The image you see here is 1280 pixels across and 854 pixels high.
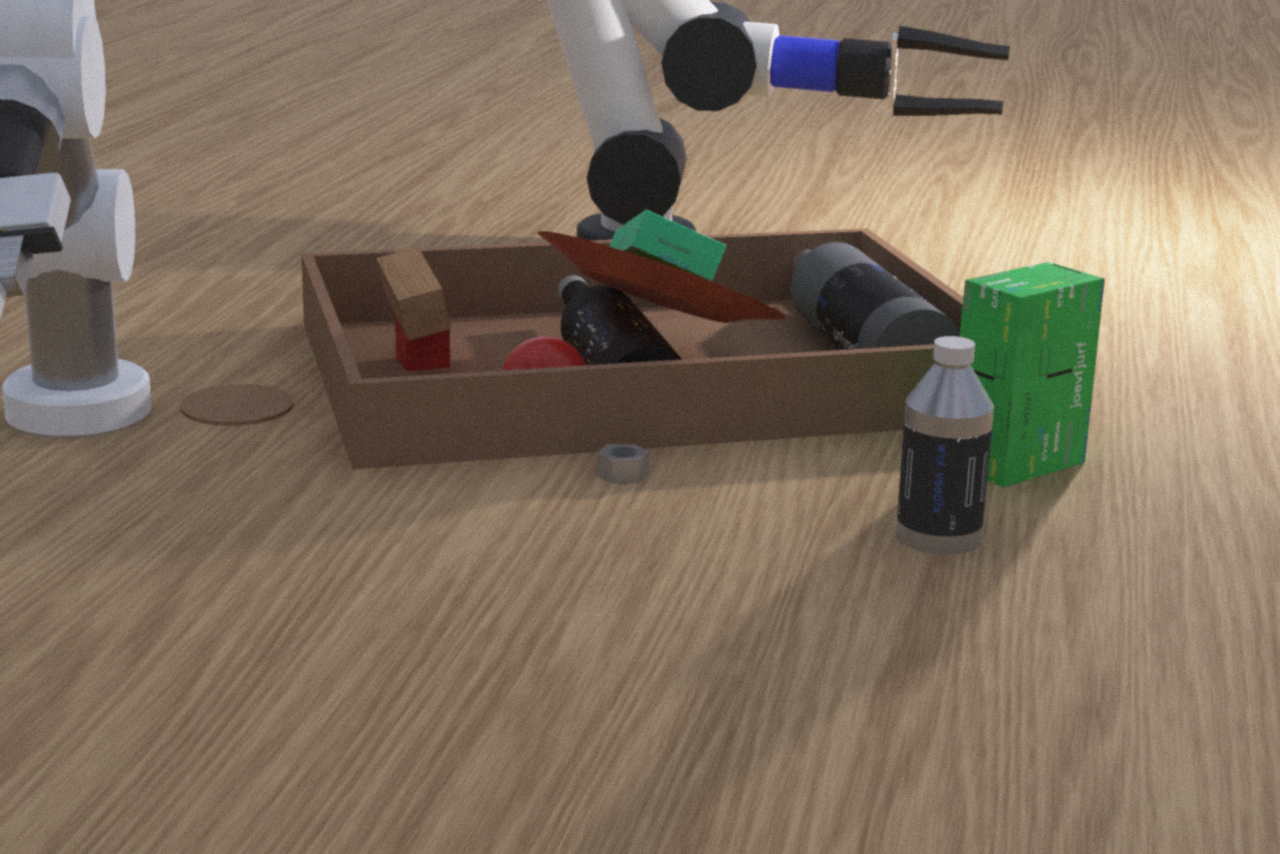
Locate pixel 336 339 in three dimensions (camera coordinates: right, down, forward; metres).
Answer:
(-0.264, -0.076, 1.747)

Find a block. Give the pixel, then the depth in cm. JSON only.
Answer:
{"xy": [414, 293], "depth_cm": 184.1}

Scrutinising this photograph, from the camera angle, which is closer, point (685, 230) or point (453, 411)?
point (453, 411)

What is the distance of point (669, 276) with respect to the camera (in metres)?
1.748

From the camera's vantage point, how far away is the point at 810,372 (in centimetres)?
174.1

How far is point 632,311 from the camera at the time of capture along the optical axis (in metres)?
1.837

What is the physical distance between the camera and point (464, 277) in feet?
6.697

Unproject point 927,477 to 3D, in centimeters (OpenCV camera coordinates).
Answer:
(21.7, 3.8, 151.4)

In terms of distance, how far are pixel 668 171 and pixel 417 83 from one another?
112.1cm

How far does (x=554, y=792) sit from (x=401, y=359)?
789mm

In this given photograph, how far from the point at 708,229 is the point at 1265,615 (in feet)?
3.626

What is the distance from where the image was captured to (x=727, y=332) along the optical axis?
202.9 cm

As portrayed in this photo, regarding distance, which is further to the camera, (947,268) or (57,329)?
(947,268)

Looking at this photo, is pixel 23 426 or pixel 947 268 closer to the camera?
pixel 23 426

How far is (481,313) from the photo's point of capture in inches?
81.07

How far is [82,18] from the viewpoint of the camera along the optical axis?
1528 mm

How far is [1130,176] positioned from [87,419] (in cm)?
156.8

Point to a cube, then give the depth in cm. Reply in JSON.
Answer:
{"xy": [422, 350], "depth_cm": 189.0}

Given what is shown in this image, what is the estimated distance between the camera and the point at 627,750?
1.241 metres
